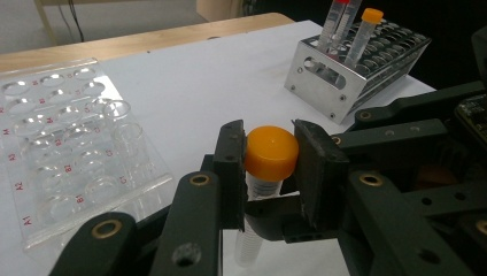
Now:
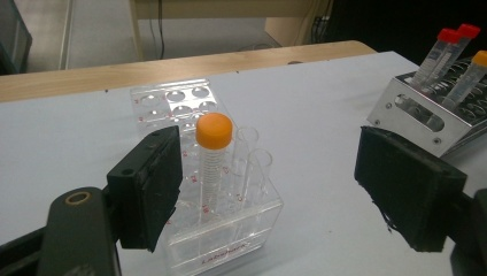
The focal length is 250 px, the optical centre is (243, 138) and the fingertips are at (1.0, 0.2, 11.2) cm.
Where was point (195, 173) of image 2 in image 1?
[70, 161]
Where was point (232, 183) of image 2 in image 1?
[117, 165]
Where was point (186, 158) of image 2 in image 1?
[60, 146]
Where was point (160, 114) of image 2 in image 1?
[30, 101]
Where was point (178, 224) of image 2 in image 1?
[42, 222]
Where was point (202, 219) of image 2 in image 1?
[75, 210]
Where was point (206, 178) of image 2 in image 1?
[79, 165]
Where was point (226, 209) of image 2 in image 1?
[107, 195]
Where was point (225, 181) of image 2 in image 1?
[108, 164]
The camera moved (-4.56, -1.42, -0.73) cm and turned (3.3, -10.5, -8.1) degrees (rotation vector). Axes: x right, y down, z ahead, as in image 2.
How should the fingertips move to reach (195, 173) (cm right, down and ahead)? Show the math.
Same point in image 1: (70, 161)
Lens distortion: small
With the camera's turn undone = (70, 161) rotated by (-3.3, 10.5, 8.1) degrees = (128, 153)
Disparity in x = 128 - 195 = -67 px
Pixels from centre = 128 - 243 = -115 px
Depth = (focal length · move right - pixels from centre · move ahead) / disparity = (250 · (-4.56) - (-115) · (-0.73)) / (-67) = (-1140 - 83.95) / (-67) = -1223.95 / (-67) = 18.3 cm
Right of the camera = (x - centre x) · depth / focal length = (195 - 243) · 18.3 / 250 = -3.5 cm
Down from the camera = (y - centre y) · depth / focal length = (173 - 138) · 18.3 / 250 = 2.6 cm
Offset = (right, down, depth) - fingertips = (-3.5, 2.6, 18.3) - (1.0, 0.2, 11.2) = (-4.5, 2.4, 7.1) cm
Is that point where the fingertips would close? no
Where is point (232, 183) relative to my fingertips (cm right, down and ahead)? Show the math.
Same point in image 1: (117, 165)
Lens distortion: small
With the camera's turn undone = (117, 165) rotated by (-3.3, 10.5, 8.1) degrees = (166, 163)
Disparity in x = 166 - 232 = -66 px
Pixels from centre = 166 - 243 = -77 px
Depth = (focal length · move right - pixels from centre · move ahead) / disparity = (250 · (-4.56) - (-77) · (-0.73)) / (-66) = (-1140 - 56.21) / (-66) = -1196.21 / (-66) = 18.1 cm
Right of the camera = (x - centre x) · depth / focal length = (232 - 243) · 18.1 / 250 = -0.8 cm
Down from the camera = (y - centre y) · depth / focal length = (183 - 138) · 18.1 / 250 = 3.3 cm
Offset = (right, down, depth) - fingertips = (-0.8, 3.3, 18.1) - (1.0, 0.2, 11.2) = (-1.8, 3.1, 6.9) cm
Is that point where the fingertips would close? no
